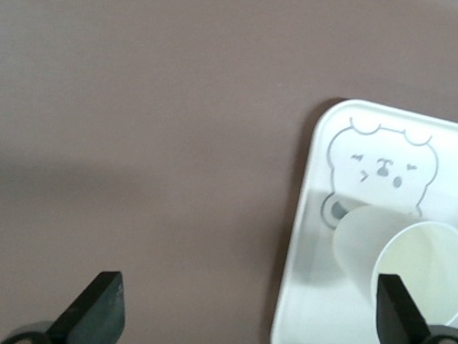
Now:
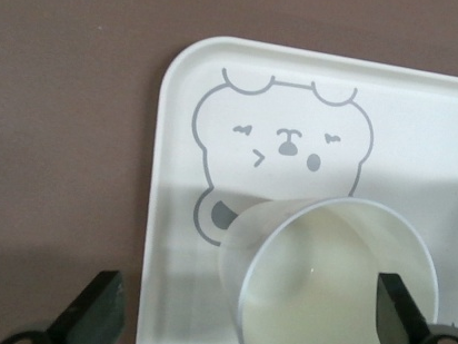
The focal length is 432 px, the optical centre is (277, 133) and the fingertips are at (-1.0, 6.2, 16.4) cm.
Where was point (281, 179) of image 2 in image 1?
[376, 191]
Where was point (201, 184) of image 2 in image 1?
[328, 189]
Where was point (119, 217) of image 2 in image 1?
[277, 206]
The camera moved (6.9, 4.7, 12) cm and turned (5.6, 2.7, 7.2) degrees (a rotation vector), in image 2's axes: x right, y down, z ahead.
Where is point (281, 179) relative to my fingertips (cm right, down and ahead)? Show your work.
In image 1: (376, 191)
Lens distortion: small
Without the rotation = (376, 191) rotated by (-5.6, -2.7, -7.2) degrees = (365, 222)
Disparity in x = 365 - 281 = 84 px
Pixels from centre = 365 - 277 = 88 px
Depth = (focal length * move right - pixels from centre * move ahead) / disparity = (432 * 6.9 - 88 * 12) / 84 = (2980.8 - 1056) / 84 = 1924.8 / 84 = 22.9 cm
Right of the camera = (x - centre x) * depth / focal length = (281 - 277) * 22.9 / 432 = 0.2 cm
Down from the camera = (y - centre y) * depth / focal length = (179 - 133) * 22.9 / 432 = 2.4 cm
From the fingertips = (right, down, depth) - fingertips = (0.2, 2.4, 22.9) - (-1.0, 6.2, 16.4) = (1.2, -3.8, 6.5) cm
Between the fingers? no
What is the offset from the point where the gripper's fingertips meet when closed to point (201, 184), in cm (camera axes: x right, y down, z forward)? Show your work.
In image 1: (328, 189)
Lens distortion: small
Without the rotation = (328, 189) rotated by (-5.6, -2.7, -7.2) degrees = (318, 226)
Disparity in x = 318 - 201 = 117 px
Pixels from centre = 318 - 277 = 41 px
Depth = (focal length * move right - pixels from centre * move ahead) / disparity = (432 * 6.9 - 41 * 12) / 117 = (2980.8 - 492) / 117 = 2488.8 / 117 = 21.3 cm
Right of the camera = (x - centre x) * depth / focal length = (201 - 277) * 21.3 / 432 = -3.7 cm
Down from the camera = (y - centre y) * depth / focal length = (184 - 133) * 21.3 / 432 = 2.5 cm
From the fingertips = (right, down, depth) - fingertips = (-3.7, 2.5, 21.3) - (-1.0, 6.2, 16.4) = (-2.7, -3.7, 4.9) cm
Between the fingers? no
